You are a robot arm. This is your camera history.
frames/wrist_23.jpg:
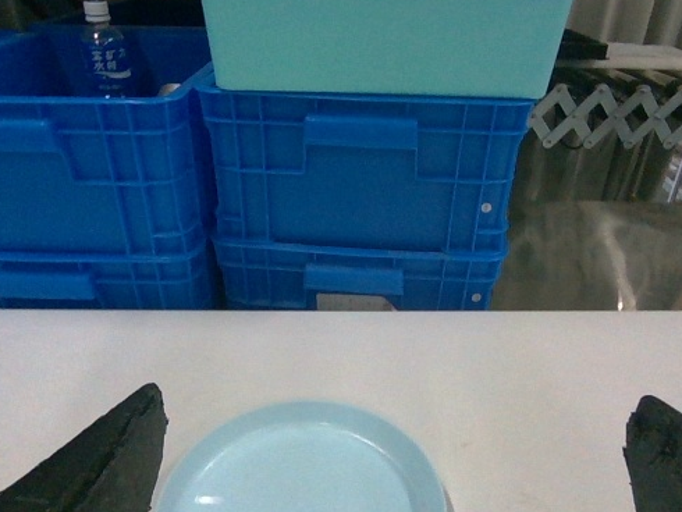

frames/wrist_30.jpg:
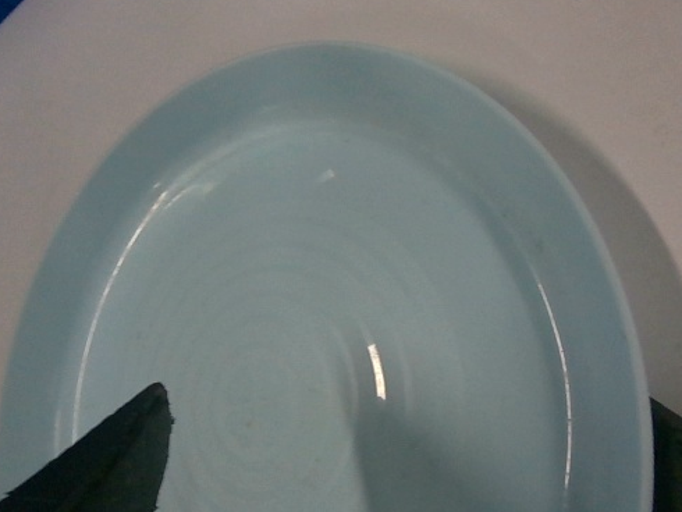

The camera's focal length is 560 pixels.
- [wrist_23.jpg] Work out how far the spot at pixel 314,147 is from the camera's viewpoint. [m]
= 0.531
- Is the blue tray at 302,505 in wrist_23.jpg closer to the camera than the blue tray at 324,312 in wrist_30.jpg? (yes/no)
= No
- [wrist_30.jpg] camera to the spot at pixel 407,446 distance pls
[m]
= 0.117
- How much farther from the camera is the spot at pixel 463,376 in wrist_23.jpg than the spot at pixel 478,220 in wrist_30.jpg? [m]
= 0.366
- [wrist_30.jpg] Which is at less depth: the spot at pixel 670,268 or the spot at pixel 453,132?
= spot at pixel 670,268
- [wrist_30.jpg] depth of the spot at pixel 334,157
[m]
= 0.145
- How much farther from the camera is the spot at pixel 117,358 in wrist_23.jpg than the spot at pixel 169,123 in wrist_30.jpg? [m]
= 0.330
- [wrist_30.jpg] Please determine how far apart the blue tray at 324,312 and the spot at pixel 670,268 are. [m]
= 0.075
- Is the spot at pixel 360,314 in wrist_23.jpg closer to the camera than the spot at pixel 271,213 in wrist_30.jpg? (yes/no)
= No
